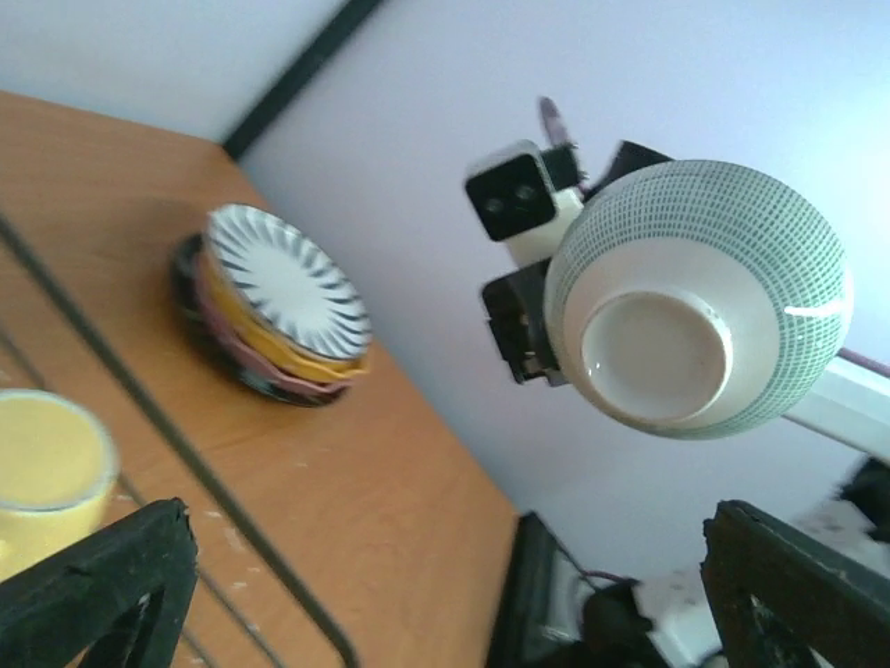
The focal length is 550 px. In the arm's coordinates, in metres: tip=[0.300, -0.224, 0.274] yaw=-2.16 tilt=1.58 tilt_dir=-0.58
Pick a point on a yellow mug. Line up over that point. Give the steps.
Yellow mug: at (60, 465)
Spot straight below the gripper: below the picture
Gap right in the picture ≈ -0.061 m
Gap up in the picture ≈ 0.091 m
Picture right, in the arm's axes = (cos(yaw), sin(yaw)) = (cos(-2.16), sin(-2.16)) = (-0.556, -0.831)
Picture up, in the arm's axes = (-sin(yaw), cos(yaw)) = (0.831, -0.556)
Move = gap right × picture right + gap up × picture up = -0.061 × (-0.556, -0.831) + 0.091 × (0.831, -0.556) = (0.110, 0.000) m
Goal = tip + move = (0.300, -0.224) + (0.110, 0.000) = (0.410, -0.224) m
Distance to move = √(0.110² + 0.000²) = 0.110 m
Lined up before the move (within 0.02 m)? 0.110 ≥ 0.02, so no
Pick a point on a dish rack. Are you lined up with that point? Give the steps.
Dish rack: at (220, 622)
Spot straight below the gripper: below the picture
Gap right in the picture ≈ 0.068 m
Gap up in the picture ≈ 0.162 m
Picture right, in the arm's axes = (cos(yaw), sin(yaw)) = (cos(-2.16), sin(-2.16)) = (-0.556, -0.831)
Picture up, in the arm's axes = (-sin(yaw), cos(yaw)) = (0.831, -0.556)
Move = gap right × picture right + gap up × picture up = 0.068 × (-0.556, -0.831) + 0.162 × (0.831, -0.556) = (0.097, -0.147) m
Goal = tip + move = (0.300, -0.224) + (0.097, -0.147) = (0.397, -0.371) m
Distance to move = √(0.097² + (-0.147)²) = 0.176 m
Lined up (within 0.02 m)? 0.176 ≥ 0.02, so no
